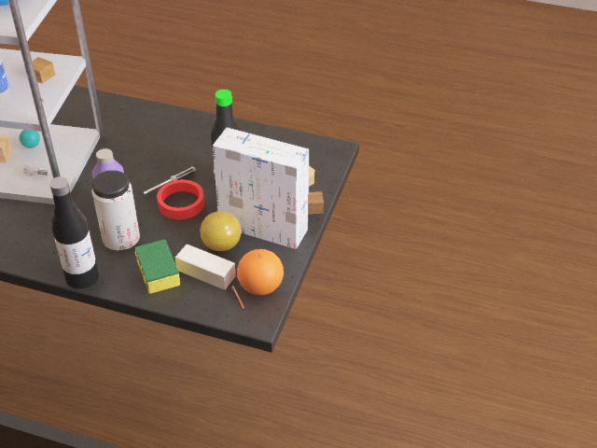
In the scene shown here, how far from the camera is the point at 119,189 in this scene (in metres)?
1.547

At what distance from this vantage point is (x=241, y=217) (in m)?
1.650

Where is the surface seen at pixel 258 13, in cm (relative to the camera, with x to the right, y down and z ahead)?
(-17.9, -94.8, 389.3)

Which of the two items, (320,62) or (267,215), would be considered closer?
(267,215)

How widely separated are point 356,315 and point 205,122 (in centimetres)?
93.9

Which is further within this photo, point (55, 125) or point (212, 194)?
point (55, 125)

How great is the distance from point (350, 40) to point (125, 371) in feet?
6.220

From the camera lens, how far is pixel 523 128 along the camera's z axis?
329.6 cm

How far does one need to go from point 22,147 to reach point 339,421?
1115 millimetres

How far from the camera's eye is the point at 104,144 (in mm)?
1875

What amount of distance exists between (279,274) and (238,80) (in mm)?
2105

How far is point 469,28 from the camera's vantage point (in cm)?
381.1

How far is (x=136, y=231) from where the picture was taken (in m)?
1.637

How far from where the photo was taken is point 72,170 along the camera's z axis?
5.864 feet

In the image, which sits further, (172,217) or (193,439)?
(193,439)

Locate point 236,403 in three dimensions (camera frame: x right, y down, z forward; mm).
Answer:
(-172, 498, 2394)

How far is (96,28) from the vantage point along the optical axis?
379.6 cm
